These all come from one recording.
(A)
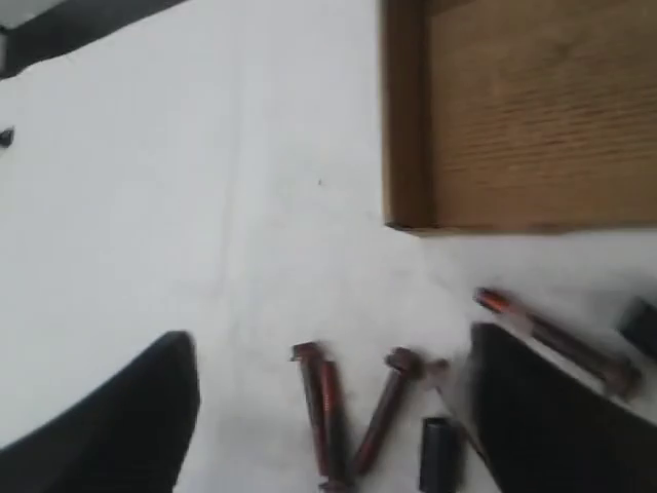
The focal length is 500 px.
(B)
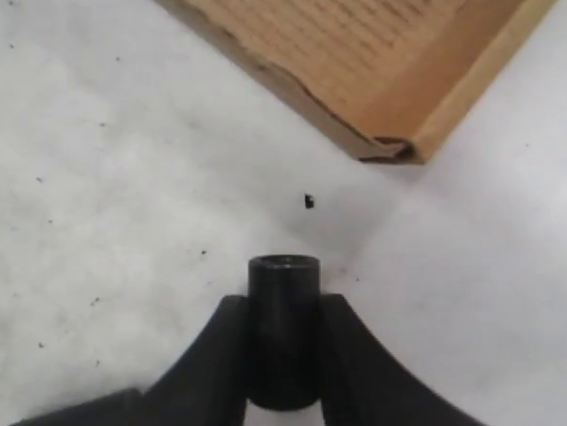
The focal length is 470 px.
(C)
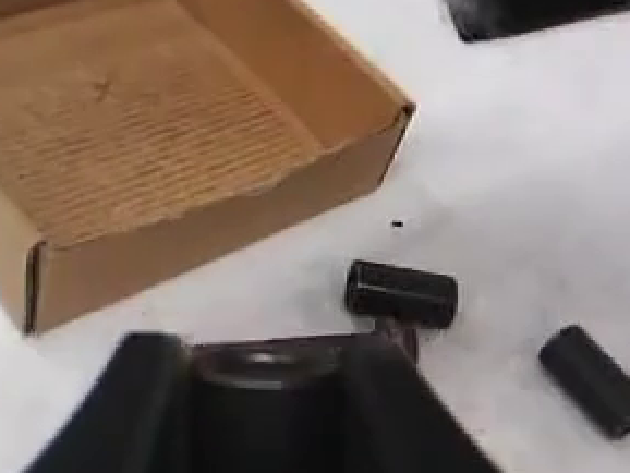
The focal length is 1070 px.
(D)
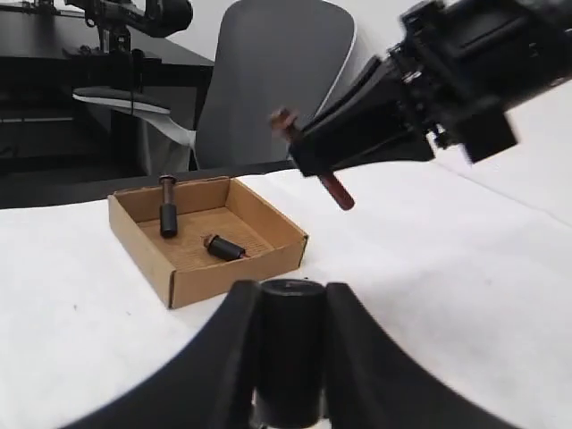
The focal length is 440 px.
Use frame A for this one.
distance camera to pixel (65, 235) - 398 mm.
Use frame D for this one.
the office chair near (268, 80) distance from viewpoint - 1066 mm.
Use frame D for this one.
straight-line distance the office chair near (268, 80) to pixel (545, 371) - 846 mm.
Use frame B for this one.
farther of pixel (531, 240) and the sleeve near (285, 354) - Pixel (531, 240).
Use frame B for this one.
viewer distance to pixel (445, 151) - 145 mm.
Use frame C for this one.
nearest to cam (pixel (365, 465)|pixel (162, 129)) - Pixel (365, 465).
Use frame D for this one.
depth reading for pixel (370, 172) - 779 mm.
